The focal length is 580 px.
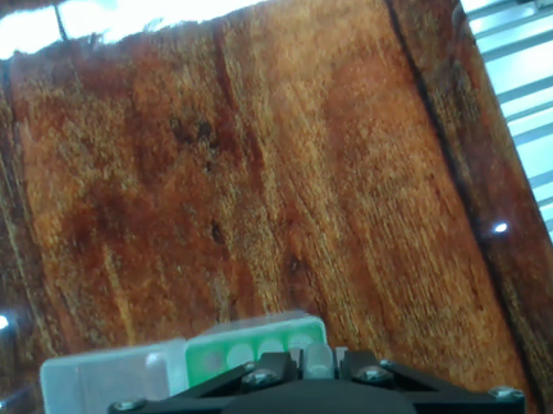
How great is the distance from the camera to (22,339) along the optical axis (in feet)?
1.620

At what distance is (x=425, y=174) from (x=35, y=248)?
33.5 centimetres

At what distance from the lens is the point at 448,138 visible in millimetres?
497

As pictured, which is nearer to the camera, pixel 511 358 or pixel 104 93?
pixel 511 358

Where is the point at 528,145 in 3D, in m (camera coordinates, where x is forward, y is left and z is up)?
(0.495, -0.222, 0.055)

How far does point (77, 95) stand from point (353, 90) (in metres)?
0.237

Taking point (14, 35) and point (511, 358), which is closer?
point (511, 358)

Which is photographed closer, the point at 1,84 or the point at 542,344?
the point at 542,344

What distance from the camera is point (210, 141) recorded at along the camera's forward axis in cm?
50.4

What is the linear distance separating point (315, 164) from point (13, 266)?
26.4cm

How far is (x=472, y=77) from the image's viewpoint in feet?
1.643

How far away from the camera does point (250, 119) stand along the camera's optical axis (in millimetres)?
504

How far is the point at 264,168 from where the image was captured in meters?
0.500

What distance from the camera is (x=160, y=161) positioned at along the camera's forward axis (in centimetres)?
50.4

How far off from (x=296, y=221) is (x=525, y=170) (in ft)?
0.679

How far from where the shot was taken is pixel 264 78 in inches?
19.95

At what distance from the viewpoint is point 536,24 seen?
0.504 m

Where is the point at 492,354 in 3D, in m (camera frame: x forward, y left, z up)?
(0.480, -0.183, -0.126)

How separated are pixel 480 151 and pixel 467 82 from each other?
0.207 feet

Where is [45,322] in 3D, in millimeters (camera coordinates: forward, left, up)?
(495, 188, -95)

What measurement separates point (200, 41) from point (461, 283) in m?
0.308
